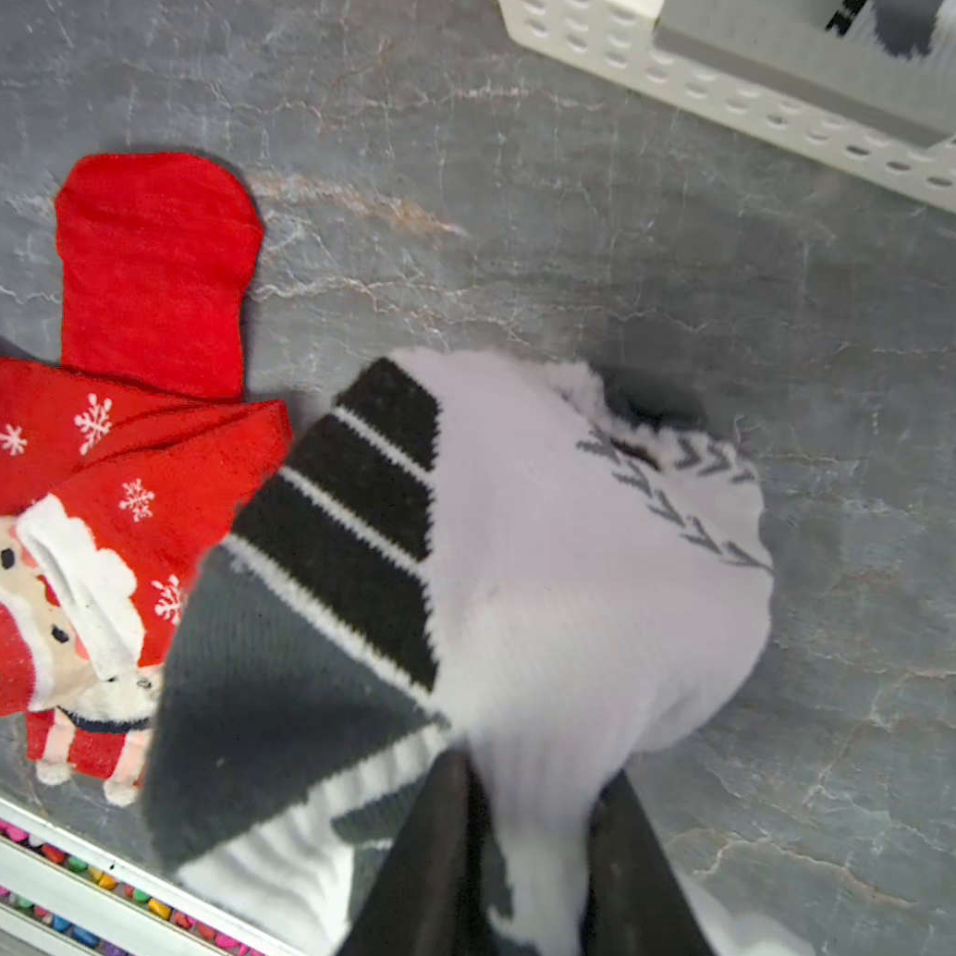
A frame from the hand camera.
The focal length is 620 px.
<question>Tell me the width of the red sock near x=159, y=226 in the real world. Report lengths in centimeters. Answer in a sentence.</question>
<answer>A gripper closing on the red sock near x=159, y=226 needs an opening of about 7.8 cm.</answer>
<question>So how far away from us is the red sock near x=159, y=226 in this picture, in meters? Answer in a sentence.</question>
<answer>The estimated depth of the red sock near x=159, y=226 from the camera is 0.252 m.</answer>
